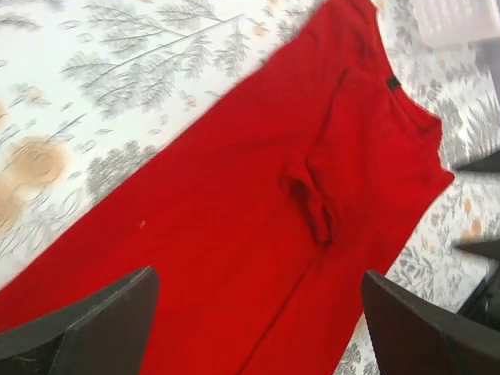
Input: In this wrist-cam shot, is the red cloth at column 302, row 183 on the left or the right side of the fingers?
Output: right
Input: What's the along-axis gap between the gripper tips and the red cloth in centimeters? Number only.
Output: 18.1
